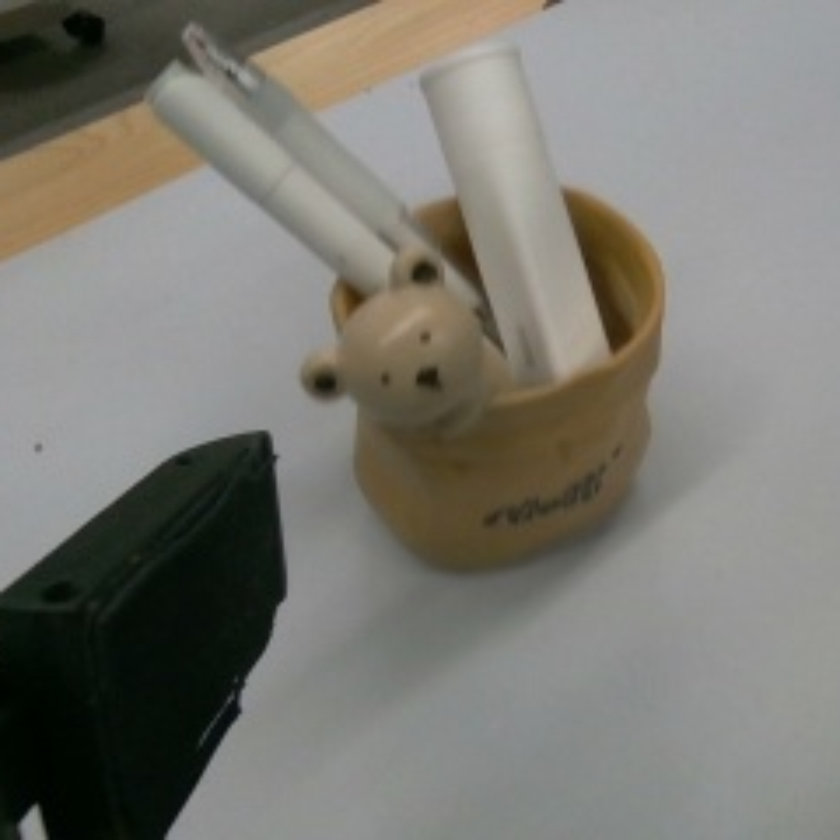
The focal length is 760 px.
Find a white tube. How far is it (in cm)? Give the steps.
Position in the image: (474, 85)
Opposite edges: (464, 50), (566, 377)
Apparent size = √((566 - 464)² + (377 - 50)²) = 343 px
True size ≈ 7.3 cm
Depth = focal length × true size / apparent size = 760 × 7.3 / 343 = 16.2 cm
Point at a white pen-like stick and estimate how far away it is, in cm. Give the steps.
Position in the image: (201, 113)
Opposite edges: (254, 202), (293, 157)
Apparent size = √((293 - 254)² + (202 - 157)²) = 60 px
True size ≈ 1.2 cm
Depth = focal length × true size / apparent size = 760 × 1.2 / 60 = 15.2 cm
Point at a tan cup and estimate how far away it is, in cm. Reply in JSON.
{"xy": [484, 495], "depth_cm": 18.2}
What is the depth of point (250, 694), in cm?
20.3
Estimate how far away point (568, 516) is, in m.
0.20
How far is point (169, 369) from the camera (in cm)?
26.3
